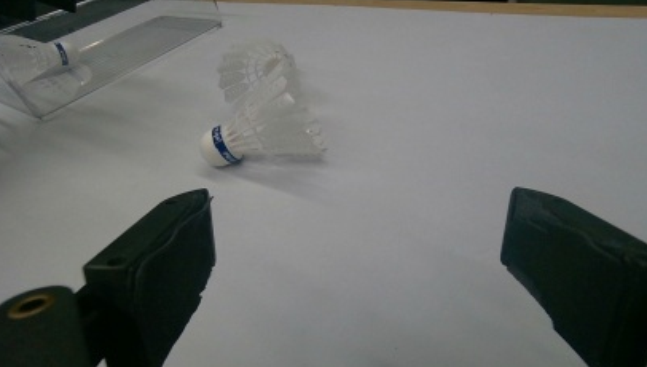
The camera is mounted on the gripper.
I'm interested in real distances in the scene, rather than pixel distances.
What's the distance between the spot at pixel (407, 102) and the spot at pixel (62, 275)?
Approx. 9.7 in
Tell me if the spot at pixel (407, 102) is nearer to the camera than 22 in.
Yes
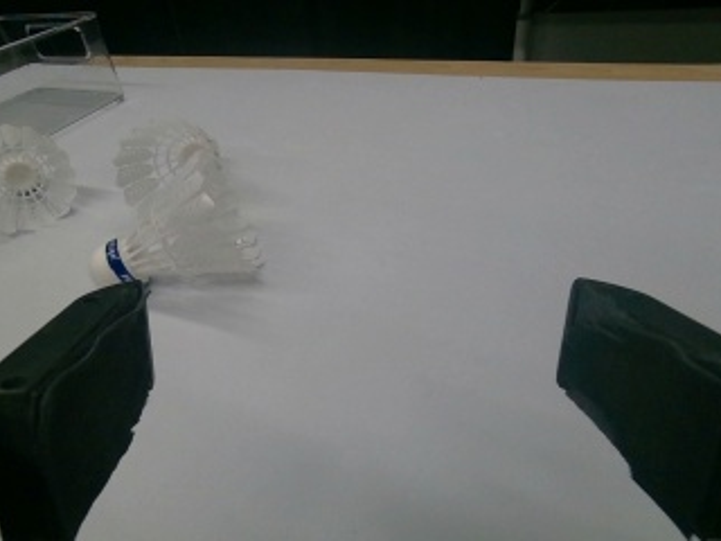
What's the distance between the spot at pixel (278, 140) and the spot at pixel (215, 420)?
Approx. 9.3 in
Tell me if the spot at pixel (361, 350) is nearer to the camera than 5 in.
No
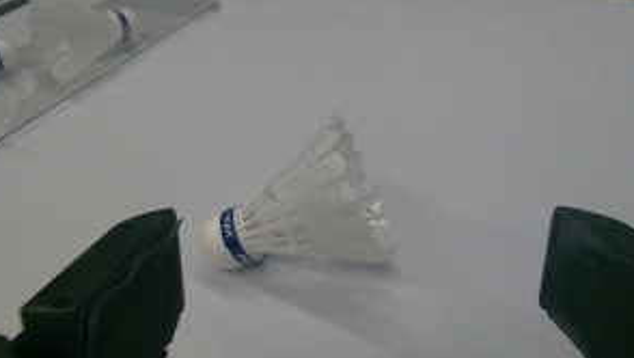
What's the distance between the spot at pixel (240, 356) and the spot at pixel (44, 11)?
Approx. 11.3 in
Tell me if the spot at pixel (410, 182) is nearer to the camera than 7 in.
No
